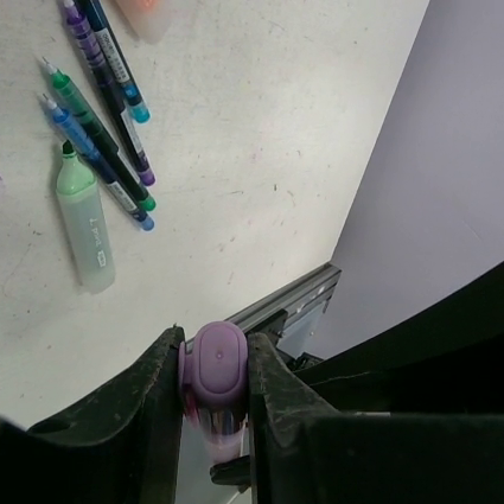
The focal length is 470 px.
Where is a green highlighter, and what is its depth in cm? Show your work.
Pixel: (78, 195)
Edges: (64, 221), (102, 212)
Size in the image = sqrt((102 - 64)^2 + (221 - 212)^2) = 39 px
Real size ≈ 2.2 cm
Distance = focal length * real size / size in the image = 470 * 2.2 / 39 = 26.5 cm
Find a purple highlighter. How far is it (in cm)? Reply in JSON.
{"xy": [212, 372], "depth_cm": 11.3}
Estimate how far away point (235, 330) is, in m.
0.120
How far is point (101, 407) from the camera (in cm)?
8.5
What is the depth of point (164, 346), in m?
0.125
